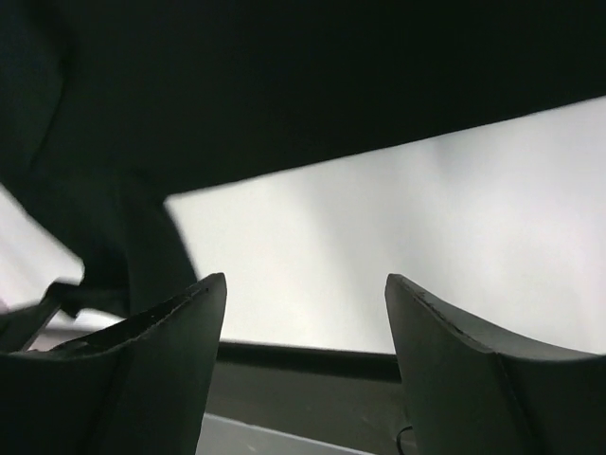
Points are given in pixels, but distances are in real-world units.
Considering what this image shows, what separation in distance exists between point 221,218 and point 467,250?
199 millimetres

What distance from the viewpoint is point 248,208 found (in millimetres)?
297

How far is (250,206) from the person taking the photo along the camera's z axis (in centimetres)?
29.5

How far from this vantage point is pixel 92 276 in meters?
0.436

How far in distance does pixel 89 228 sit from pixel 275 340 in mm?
242

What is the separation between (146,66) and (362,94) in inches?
6.29

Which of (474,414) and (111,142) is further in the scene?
(111,142)

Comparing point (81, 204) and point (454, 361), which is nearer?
point (454, 361)

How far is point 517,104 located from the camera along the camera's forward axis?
18.0 centimetres

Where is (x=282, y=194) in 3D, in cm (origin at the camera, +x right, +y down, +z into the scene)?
(-1.7, -2.4, 27.5)

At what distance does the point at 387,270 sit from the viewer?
0.904 feet

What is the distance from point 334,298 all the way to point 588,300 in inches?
7.08

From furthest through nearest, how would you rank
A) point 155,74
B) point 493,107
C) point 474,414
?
point 155,74
point 493,107
point 474,414

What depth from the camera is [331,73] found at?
0.209m

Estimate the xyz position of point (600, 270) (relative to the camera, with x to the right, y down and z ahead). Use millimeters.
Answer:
(175, 26, 210)

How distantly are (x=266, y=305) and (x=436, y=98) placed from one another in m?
0.250

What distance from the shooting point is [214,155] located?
0.279m

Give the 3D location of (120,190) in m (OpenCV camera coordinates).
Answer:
(-0.175, -0.035, 0.343)

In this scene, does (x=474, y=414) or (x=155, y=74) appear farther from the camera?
(x=155, y=74)

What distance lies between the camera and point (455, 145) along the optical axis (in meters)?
0.205

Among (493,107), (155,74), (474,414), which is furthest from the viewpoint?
(155,74)

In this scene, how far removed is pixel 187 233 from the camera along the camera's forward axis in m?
0.350

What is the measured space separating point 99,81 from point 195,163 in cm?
9.7
